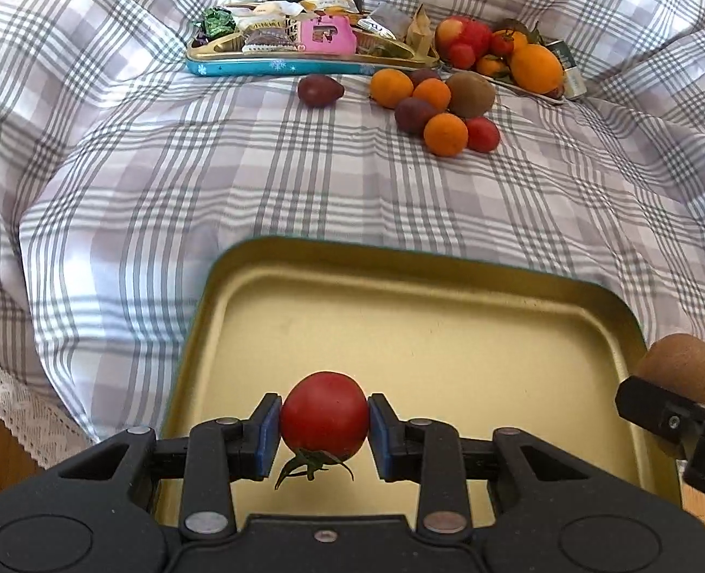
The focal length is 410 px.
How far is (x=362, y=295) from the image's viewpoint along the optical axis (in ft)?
0.864

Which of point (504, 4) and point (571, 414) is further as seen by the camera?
point (504, 4)

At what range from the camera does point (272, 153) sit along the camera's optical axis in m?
0.318

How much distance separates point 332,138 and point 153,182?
0.158m

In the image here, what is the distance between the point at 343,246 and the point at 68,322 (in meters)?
0.212

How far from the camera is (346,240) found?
0.267 metres

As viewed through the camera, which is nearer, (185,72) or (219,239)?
(219,239)

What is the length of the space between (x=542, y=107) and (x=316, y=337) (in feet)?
1.389

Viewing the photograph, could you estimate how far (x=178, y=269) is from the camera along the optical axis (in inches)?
9.72

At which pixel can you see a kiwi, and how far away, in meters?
(471, 94), 0.366 meters

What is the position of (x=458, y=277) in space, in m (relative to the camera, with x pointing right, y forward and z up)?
(0.072, 0.270, 0.007)

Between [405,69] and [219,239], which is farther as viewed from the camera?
[405,69]

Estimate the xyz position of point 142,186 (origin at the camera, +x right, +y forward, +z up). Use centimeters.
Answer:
(-16.3, 28.0, 8.1)

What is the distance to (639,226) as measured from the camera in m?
0.339

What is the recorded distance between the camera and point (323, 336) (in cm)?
24.4

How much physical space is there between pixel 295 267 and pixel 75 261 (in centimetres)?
16.1

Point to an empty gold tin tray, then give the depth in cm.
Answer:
(432, 303), 26.9 cm

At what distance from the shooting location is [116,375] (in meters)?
0.241

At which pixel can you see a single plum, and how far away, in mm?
(319, 90), 354 mm

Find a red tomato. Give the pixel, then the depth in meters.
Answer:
(324, 414), 0.129 meters

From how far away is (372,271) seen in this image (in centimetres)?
26.7
